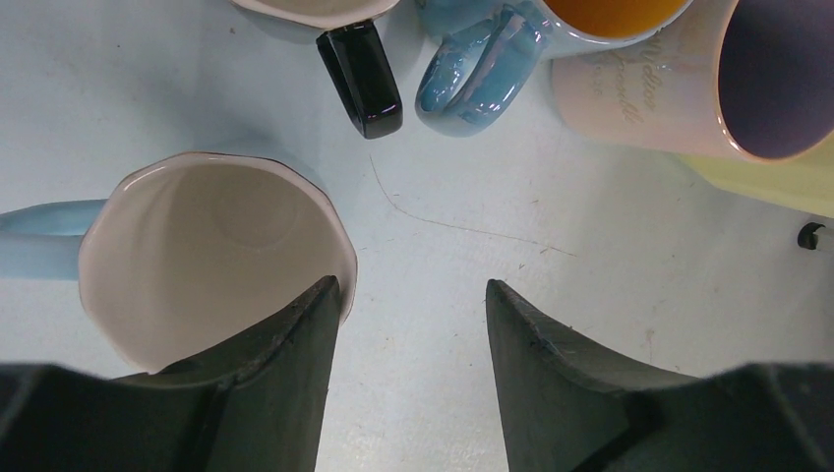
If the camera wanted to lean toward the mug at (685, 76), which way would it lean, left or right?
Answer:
right
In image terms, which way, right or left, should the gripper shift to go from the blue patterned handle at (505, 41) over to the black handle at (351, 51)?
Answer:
left
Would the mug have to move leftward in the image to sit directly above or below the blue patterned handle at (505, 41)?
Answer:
yes
